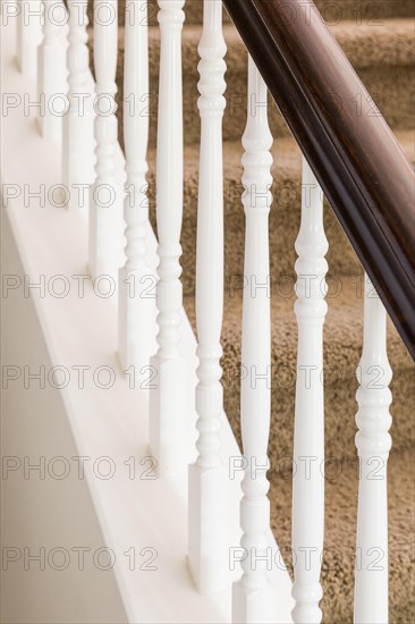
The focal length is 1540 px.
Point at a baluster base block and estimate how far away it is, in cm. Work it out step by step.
Location: (209, 528)
Edges: (206, 468), (210, 592)
Apparent span = sqrt((210 - 206)^2 + (592 - 468)^2) = 124 px
Real span ≈ 13.0 cm
Distance = focal length * real span / apparent span = 1540 * 13.0 / 124 = 161.5 cm
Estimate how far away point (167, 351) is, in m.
1.67
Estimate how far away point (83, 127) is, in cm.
184.7
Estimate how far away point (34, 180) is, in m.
1.88
